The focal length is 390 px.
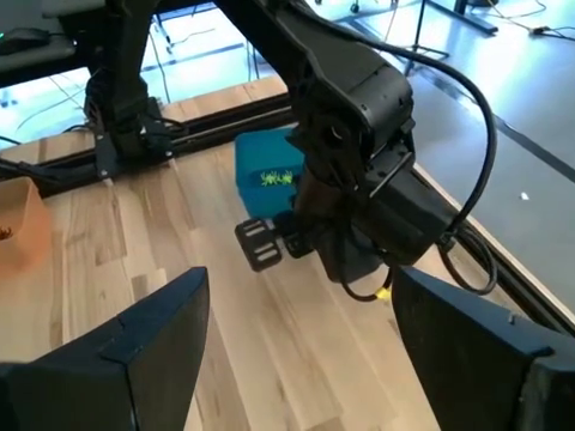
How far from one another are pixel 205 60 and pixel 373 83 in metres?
2.707

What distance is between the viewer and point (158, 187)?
612mm

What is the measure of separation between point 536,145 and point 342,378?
201.5 centimetres

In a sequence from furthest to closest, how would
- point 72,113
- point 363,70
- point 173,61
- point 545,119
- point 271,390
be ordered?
point 173,61, point 72,113, point 545,119, point 271,390, point 363,70

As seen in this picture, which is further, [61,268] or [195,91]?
[195,91]

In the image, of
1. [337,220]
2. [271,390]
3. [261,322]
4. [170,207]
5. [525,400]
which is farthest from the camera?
[170,207]

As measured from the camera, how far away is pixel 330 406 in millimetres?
380

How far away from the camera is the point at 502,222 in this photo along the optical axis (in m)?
1.636

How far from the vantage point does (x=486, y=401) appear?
6.9 cm

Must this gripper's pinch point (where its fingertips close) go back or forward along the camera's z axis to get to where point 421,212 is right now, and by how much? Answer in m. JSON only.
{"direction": "forward", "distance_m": 0.187}

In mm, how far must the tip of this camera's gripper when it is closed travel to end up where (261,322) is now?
352

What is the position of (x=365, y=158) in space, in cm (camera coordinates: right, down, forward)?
(5.6, -4.1, 28.4)

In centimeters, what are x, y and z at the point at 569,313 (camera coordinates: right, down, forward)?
(29.8, 10.3, 42.1)

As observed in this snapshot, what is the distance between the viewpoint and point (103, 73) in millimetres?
511

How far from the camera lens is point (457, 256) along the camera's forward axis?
49.1 cm

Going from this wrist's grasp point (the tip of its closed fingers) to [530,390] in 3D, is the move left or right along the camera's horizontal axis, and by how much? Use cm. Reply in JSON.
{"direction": "right", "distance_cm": 3.1}

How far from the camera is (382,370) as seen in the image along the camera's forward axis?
1.317 feet

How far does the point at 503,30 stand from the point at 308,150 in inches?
126.25

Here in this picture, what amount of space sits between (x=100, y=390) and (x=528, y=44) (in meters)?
3.295

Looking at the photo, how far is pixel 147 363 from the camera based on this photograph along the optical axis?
6.4cm

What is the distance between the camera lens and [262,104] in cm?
73.0

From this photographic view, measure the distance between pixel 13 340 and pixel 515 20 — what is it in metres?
3.530

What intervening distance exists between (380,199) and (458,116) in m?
2.114

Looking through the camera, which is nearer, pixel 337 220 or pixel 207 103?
pixel 337 220

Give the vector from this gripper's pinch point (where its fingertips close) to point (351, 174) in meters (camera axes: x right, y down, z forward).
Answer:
(0.042, -0.049, 0.182)

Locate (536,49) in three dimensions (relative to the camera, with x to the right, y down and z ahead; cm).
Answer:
(163.3, -109.4, 261.3)

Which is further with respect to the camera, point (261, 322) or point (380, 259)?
point (261, 322)
